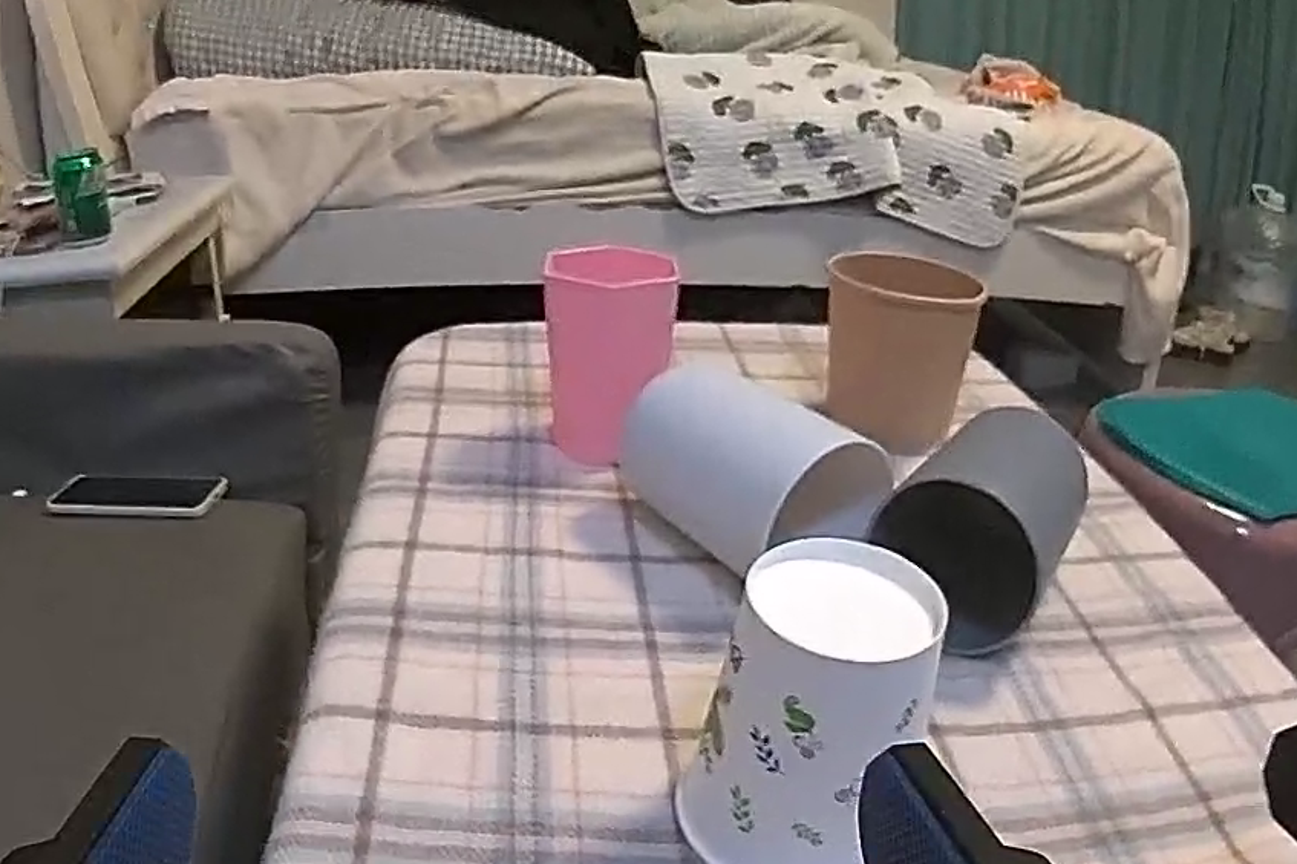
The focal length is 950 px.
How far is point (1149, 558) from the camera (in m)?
0.378
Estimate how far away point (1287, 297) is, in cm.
215.1
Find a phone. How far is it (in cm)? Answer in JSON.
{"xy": [135, 497], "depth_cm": 81.5}
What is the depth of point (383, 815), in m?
0.267
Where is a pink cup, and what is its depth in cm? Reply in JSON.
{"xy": [610, 366], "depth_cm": 43.4}
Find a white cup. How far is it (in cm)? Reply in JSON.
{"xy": [752, 466], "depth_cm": 33.7}
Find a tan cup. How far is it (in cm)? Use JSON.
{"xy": [901, 359], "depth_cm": 45.3}
